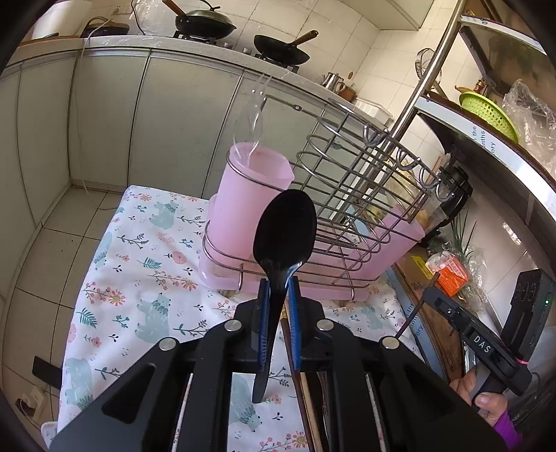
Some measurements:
Tell me the distance from the viewpoint to the point at 282,333.
=> 24.1 cm.
In this picture, how far from the camera is the point at 157,95?
=> 61.3 cm.
Depth to the point at 399,265, please.
=> 44.5 cm.
How far does the camera sit from the point at 440,127?
=> 42.6 cm.
